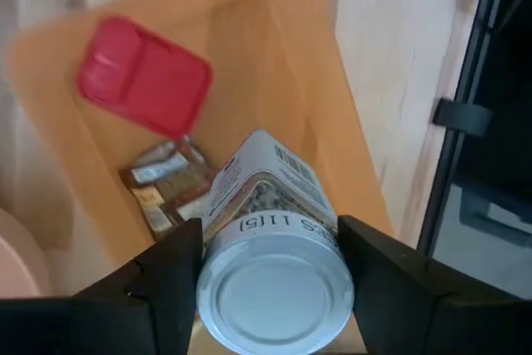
> Edge to edge, how wide is the red lid located at 143,78? [meters] Reply in plain English.
A gripper closing on the red lid located at 143,78 needs an opening of about 0.064 m.
> Range to the red lid located at 143,78? [meters] Reply in plain English.
From the viewpoint of this photo, the red lid located at 143,78 is 0.174 m away.
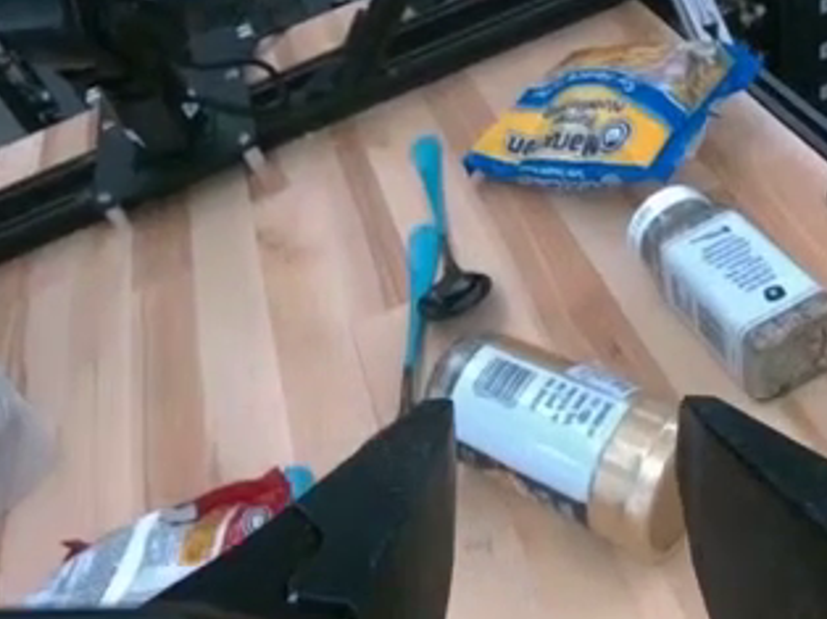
> Edge to edge, how wide is the spice bottle located at 749,298? [meters] Reply in plain English.
A gripper closing on the spice bottle located at 749,298 needs an opening of about 0.051 m.
> Range to the ramen packet located at 604,127? [meters] Reply in plain English.
From the viewpoint of this photo, the ramen packet located at 604,127 is 0.470 m away.
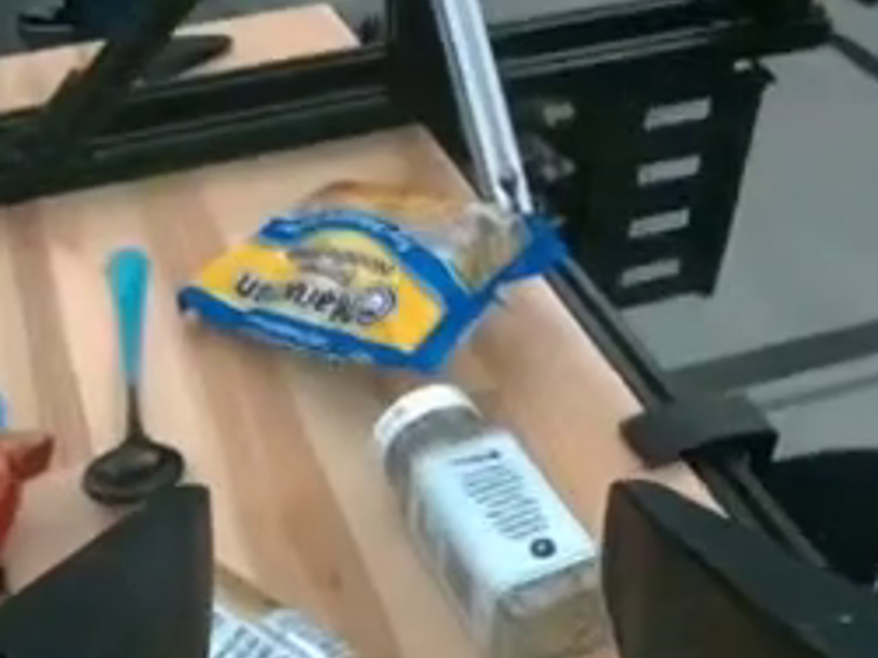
> Range to the ramen packet located at 365,278? [meters] Reply in plain English.
From the viewpoint of this photo, the ramen packet located at 365,278 is 0.502 m away.
